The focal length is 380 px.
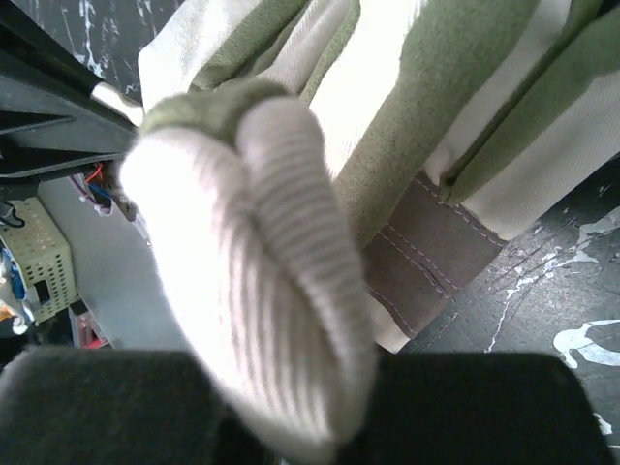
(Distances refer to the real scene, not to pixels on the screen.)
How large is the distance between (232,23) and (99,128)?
8.3 centimetres

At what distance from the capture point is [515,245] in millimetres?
156

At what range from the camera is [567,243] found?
0.467ft

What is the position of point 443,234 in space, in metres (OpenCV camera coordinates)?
(0.061, -0.001, 0.175)

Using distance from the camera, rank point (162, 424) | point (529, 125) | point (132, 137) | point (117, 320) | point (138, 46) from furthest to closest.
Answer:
point (117, 320)
point (138, 46)
point (132, 137)
point (529, 125)
point (162, 424)

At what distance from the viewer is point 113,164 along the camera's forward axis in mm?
395

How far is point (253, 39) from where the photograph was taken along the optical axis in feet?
0.612

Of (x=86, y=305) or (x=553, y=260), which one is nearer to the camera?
(x=553, y=260)

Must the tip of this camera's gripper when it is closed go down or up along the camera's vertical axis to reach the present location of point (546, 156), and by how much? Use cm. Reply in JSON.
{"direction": "up", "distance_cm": 4.8}

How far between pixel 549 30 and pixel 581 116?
0.029 meters

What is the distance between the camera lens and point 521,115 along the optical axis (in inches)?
5.26

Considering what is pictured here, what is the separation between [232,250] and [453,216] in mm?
138

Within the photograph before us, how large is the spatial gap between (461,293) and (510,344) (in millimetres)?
31

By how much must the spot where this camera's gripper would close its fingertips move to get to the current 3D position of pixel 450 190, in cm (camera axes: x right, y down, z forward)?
(6.2, -3.9, 1.1)

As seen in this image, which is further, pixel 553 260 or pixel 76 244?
pixel 76 244

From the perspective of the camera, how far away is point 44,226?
663 mm

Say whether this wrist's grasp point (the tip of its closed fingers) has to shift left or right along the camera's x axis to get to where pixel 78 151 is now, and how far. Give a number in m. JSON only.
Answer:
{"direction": "left", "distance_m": 0.113}

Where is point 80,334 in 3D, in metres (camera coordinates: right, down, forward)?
(-0.494, 0.211, 0.808)

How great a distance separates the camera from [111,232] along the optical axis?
497mm

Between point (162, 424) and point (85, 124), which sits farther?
point (85, 124)

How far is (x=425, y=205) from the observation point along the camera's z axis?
0.174 metres

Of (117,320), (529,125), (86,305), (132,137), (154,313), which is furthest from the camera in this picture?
(86,305)

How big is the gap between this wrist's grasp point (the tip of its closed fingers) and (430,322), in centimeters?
8.6

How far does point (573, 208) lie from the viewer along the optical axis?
0.137 m

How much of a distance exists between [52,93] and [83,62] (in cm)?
26.9

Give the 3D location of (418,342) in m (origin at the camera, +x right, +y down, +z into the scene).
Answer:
(0.060, 0.058, 0.209)
